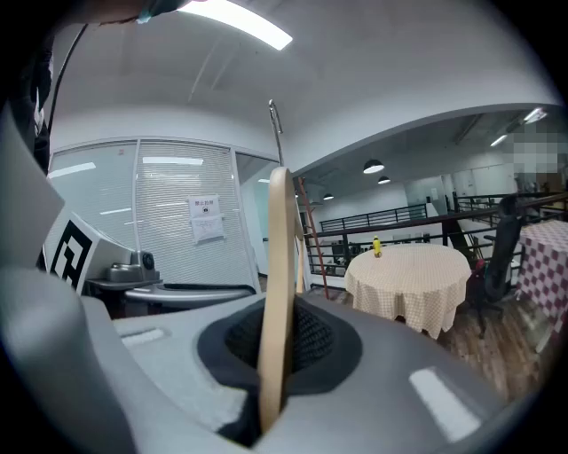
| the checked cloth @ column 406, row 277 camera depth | 696 mm |
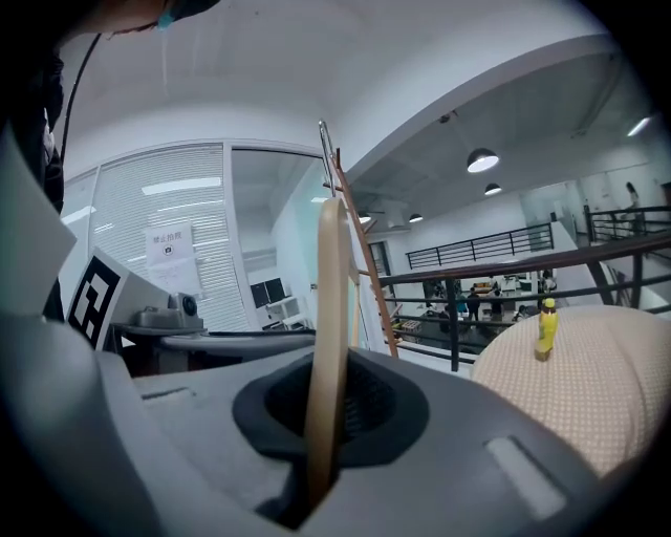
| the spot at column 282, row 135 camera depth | 1239 mm |
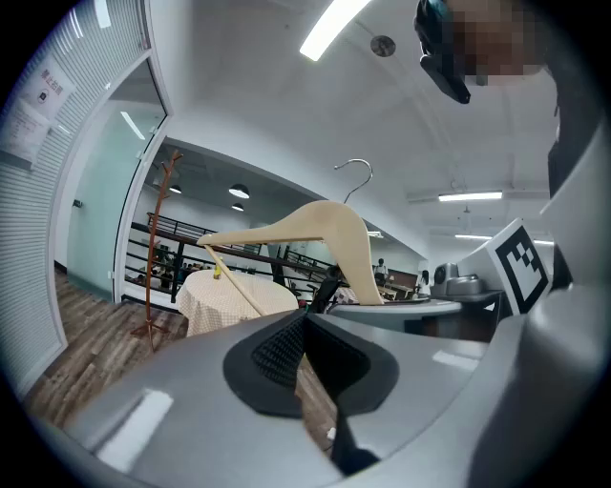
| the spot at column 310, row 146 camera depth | 2296 mm |
